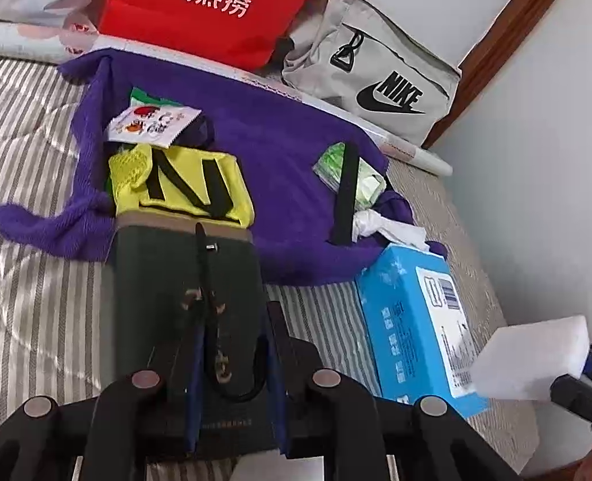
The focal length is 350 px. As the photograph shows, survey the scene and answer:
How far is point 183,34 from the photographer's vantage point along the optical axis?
353 mm

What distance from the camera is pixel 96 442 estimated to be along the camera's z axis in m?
0.052

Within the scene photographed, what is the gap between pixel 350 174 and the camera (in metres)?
0.378

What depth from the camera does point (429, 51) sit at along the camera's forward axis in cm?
49.2

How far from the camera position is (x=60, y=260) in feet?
0.595

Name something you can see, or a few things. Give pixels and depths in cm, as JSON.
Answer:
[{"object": "dark green box", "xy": [193, 283], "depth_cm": 16.0}]

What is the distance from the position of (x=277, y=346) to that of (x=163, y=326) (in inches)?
2.60

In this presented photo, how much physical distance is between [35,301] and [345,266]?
0.229 metres

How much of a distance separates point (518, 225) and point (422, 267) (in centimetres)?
49.0

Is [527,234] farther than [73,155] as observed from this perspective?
Yes

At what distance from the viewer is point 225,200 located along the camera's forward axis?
251 mm

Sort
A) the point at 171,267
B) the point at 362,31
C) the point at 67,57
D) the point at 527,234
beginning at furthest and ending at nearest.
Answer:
the point at 527,234 → the point at 362,31 → the point at 67,57 → the point at 171,267

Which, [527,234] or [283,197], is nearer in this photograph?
[283,197]

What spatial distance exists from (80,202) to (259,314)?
0.113 meters

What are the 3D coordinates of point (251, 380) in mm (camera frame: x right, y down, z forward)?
(-18, 63, 148)

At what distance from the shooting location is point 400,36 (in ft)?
1.492

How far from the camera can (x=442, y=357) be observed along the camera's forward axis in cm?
24.8

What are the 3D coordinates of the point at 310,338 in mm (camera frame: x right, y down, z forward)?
(13, 75, 265)
